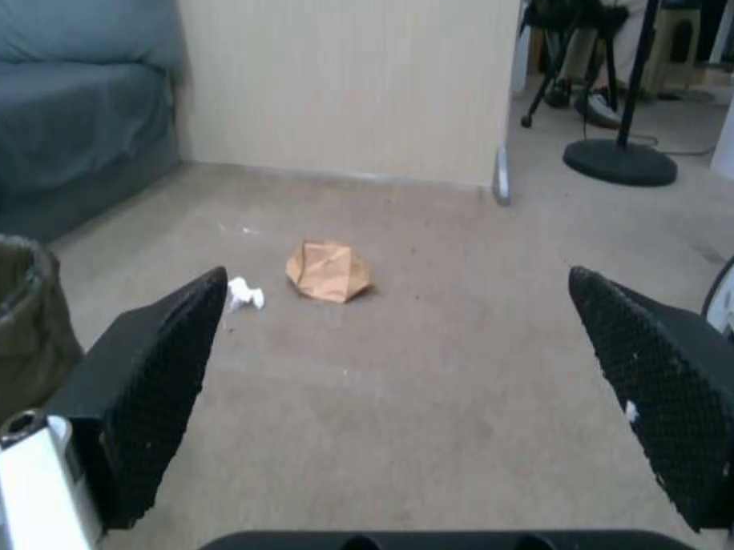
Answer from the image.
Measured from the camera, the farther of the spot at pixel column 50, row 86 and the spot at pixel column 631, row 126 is the spot at pixel column 631, row 126.
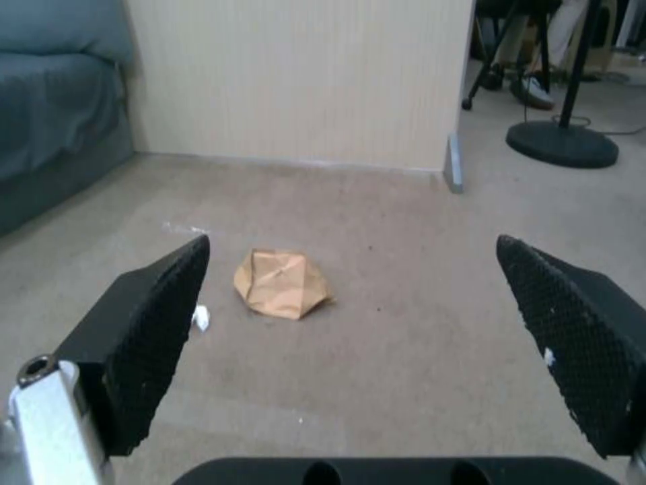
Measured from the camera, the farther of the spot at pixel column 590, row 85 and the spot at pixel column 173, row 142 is the spot at pixel column 590, row 85.
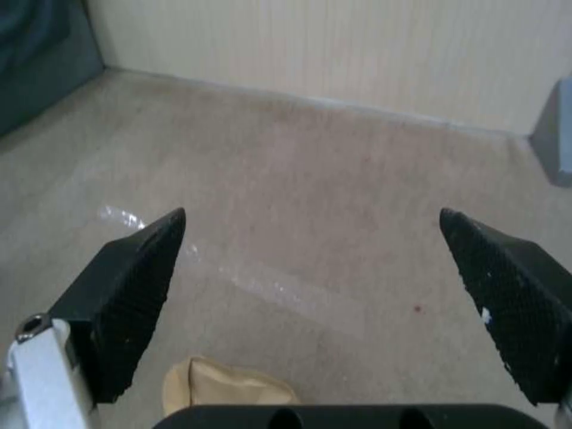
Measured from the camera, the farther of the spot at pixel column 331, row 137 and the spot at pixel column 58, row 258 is the spot at pixel column 331, row 137.
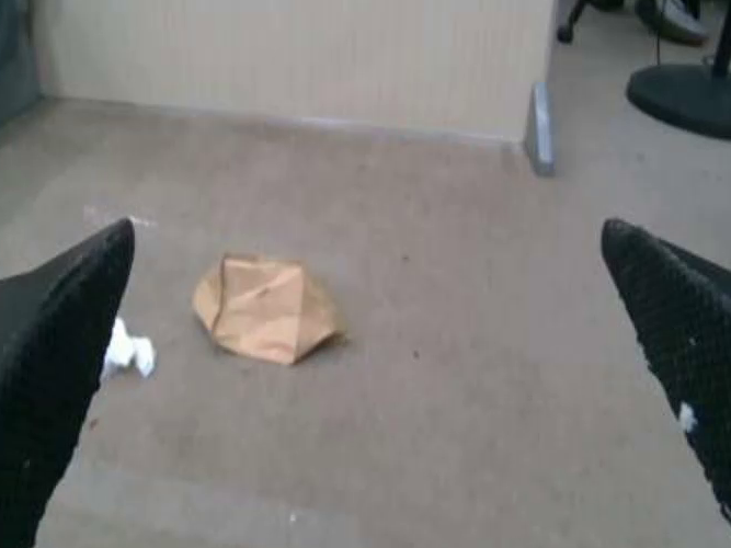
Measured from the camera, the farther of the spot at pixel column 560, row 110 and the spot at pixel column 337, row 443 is the spot at pixel column 560, row 110.
